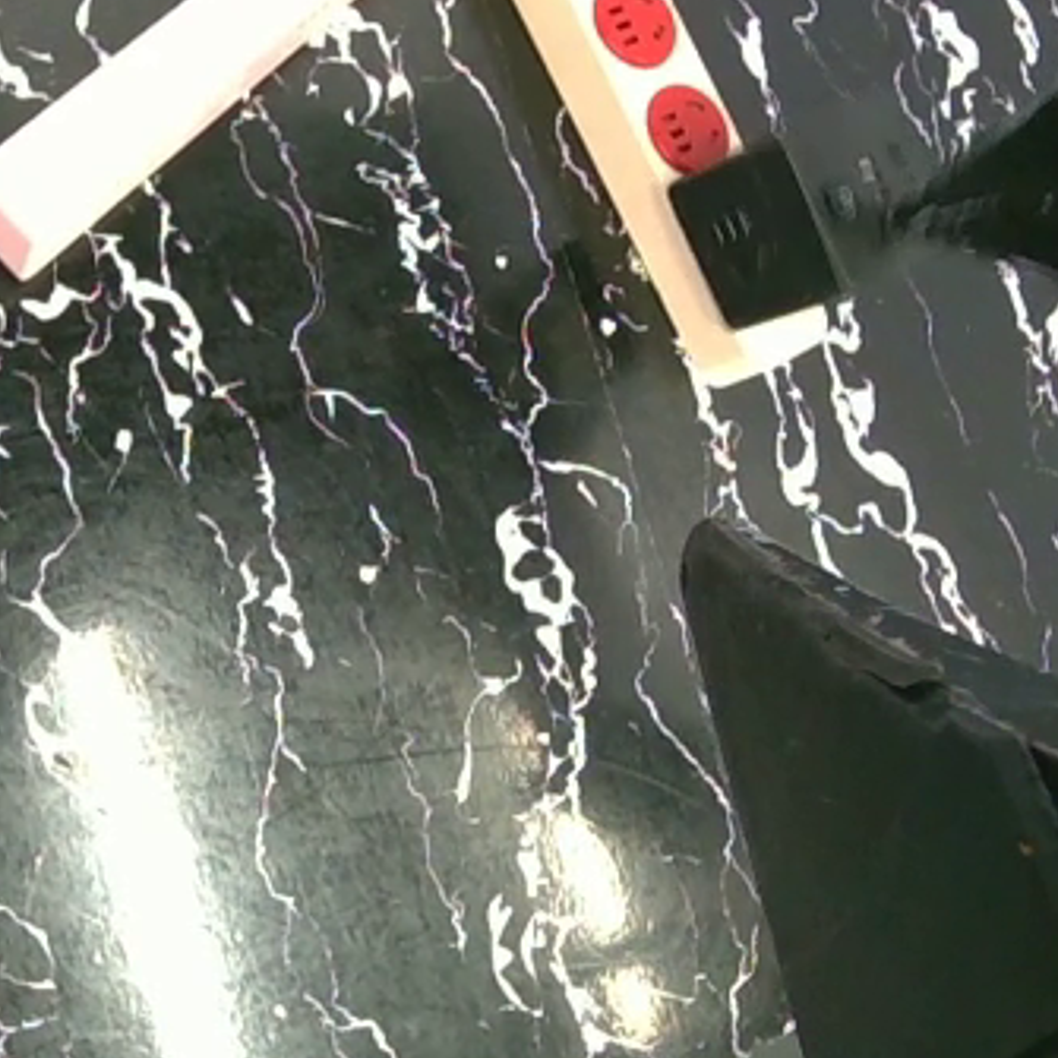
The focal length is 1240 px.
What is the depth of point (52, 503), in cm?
36.9
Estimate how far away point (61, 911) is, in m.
0.35
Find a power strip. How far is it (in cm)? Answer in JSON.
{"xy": [630, 71], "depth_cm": 45.5}
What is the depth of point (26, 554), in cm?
36.3
